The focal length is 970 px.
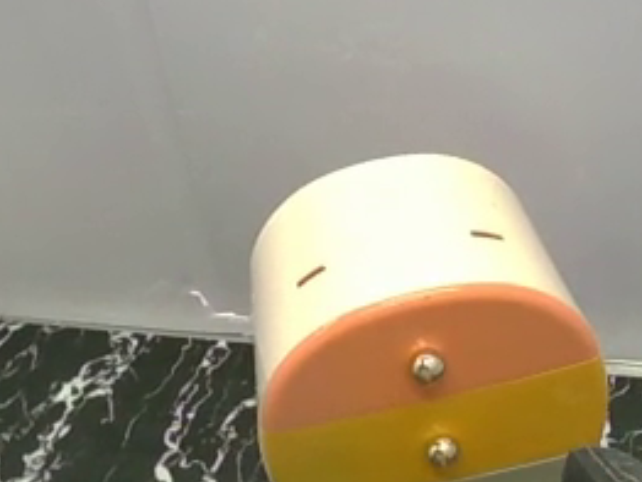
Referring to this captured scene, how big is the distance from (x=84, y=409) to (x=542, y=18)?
546 mm

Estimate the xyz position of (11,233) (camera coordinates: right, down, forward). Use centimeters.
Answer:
(-32.4, -0.6, 101.7)

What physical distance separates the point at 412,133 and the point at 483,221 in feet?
0.581

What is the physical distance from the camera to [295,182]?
33.72 inches

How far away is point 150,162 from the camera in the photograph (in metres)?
0.898

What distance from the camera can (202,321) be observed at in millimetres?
980

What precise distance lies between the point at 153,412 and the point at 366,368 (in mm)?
377

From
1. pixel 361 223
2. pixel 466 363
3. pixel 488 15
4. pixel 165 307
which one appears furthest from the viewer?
pixel 165 307

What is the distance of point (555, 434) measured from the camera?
629 millimetres

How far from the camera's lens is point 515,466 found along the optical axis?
25.23 inches

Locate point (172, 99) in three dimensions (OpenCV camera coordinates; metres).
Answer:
(-0.127, -0.120, 0.846)

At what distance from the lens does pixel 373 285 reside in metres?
0.578

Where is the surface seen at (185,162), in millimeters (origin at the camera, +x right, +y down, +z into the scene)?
(-123, -69, 885)

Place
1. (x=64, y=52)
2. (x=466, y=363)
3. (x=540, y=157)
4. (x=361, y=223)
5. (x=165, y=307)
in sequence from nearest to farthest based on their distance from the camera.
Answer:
1. (x=466, y=363)
2. (x=361, y=223)
3. (x=540, y=157)
4. (x=64, y=52)
5. (x=165, y=307)

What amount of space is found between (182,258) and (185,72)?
207mm

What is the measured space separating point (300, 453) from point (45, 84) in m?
0.449

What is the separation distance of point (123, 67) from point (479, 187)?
0.343 m

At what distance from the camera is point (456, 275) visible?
570 millimetres

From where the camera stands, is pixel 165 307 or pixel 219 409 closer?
pixel 219 409

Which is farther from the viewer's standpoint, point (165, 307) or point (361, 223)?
point (165, 307)

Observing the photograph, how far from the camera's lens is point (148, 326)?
100.1 centimetres

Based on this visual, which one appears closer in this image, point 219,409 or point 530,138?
point 530,138

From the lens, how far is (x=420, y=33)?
0.735m
